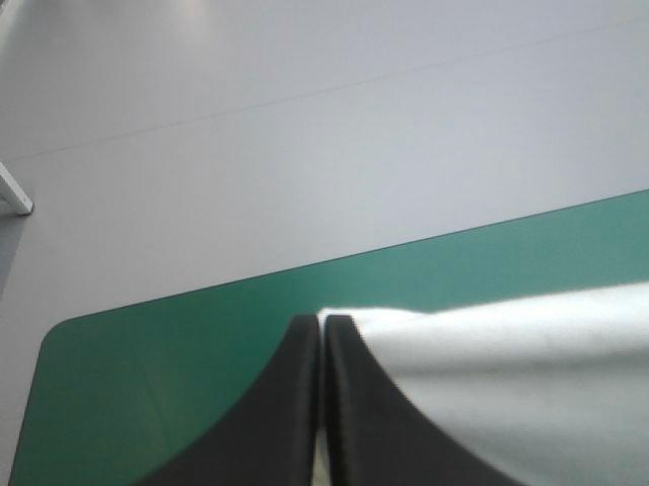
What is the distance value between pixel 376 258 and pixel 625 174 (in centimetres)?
35.8

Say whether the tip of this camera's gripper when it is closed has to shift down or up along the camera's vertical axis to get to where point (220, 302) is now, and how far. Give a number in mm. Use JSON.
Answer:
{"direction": "down", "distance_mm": 73}

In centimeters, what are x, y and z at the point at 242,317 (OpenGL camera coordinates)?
(-9.3, -11.9, -60.0)

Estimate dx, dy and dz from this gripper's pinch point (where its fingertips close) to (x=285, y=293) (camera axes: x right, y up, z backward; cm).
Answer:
(-4.4, -6.0, -49.2)

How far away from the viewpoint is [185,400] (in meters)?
0.542

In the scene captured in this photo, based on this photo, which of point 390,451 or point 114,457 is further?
point 114,457

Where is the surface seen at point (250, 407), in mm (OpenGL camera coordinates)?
(-11, -29, -78)

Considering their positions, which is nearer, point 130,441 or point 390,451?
point 390,451

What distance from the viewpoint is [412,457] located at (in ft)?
0.210

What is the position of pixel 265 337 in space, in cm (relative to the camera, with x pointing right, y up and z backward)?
(-6.3, -13.8, -57.7)

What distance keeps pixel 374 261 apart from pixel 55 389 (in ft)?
1.300

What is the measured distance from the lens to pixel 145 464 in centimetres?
50.4

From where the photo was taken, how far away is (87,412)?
55.0cm

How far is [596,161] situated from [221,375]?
56.9 centimetres

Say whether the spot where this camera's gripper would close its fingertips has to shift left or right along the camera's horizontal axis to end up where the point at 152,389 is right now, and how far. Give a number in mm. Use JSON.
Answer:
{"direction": "left", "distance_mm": 186}

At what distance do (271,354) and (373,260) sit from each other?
0.553ft

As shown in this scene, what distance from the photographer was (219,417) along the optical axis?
1.713 ft

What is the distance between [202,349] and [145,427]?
0.316 feet

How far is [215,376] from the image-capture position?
0.555 metres

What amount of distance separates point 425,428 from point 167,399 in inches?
21.01

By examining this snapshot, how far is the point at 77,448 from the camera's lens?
0.525 meters

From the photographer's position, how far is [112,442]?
20.60 inches

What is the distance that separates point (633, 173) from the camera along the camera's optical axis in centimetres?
67.6

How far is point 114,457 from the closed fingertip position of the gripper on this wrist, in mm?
494
